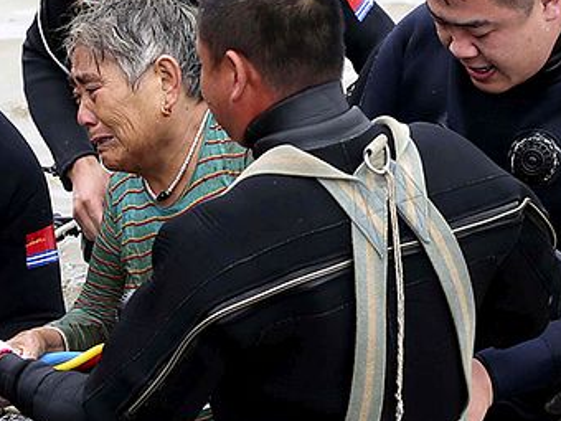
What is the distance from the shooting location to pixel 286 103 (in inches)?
129

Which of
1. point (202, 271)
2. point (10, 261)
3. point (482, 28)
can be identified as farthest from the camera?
point (10, 261)

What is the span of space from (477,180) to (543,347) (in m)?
0.63

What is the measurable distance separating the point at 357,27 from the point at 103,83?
150cm

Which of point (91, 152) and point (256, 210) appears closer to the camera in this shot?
point (256, 210)

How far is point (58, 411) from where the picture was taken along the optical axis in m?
3.44

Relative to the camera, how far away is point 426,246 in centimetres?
328

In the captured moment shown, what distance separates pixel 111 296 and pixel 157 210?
35 centimetres

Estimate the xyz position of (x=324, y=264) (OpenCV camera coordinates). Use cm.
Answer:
(8, 10, 320)

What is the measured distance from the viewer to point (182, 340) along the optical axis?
10.4 feet

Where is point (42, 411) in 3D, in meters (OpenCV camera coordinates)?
(-0.47, 0.40, 3.49)

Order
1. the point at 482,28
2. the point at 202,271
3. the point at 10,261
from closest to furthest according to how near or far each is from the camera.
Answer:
the point at 202,271 < the point at 482,28 < the point at 10,261

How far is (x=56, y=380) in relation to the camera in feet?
11.5

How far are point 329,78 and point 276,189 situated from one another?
257 millimetres

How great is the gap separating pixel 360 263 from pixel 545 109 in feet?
3.68

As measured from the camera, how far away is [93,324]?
431 centimetres

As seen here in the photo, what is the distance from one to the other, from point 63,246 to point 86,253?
126 cm

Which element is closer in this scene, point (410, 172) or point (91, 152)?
point (410, 172)

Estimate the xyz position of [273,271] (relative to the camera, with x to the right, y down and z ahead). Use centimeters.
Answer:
(-1, 11, 316)

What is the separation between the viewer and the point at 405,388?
3.38 metres

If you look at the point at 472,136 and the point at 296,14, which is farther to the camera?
the point at 472,136

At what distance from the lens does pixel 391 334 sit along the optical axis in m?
3.28

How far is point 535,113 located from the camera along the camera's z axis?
4183mm
